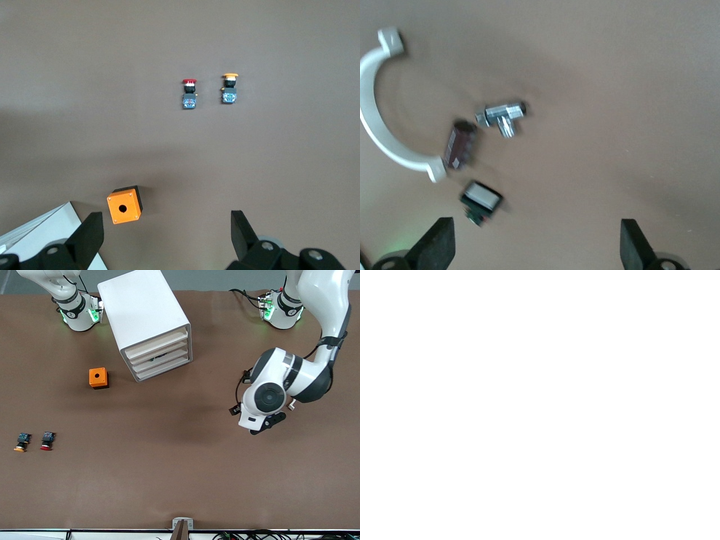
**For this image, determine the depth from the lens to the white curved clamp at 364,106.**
From the lens, the white curved clamp at 364,106 is about 377 millimeters away.

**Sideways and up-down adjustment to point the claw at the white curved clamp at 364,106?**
Before approaching the white curved clamp at 364,106, the arm must first move 248 millimeters left and 72 millimeters up.

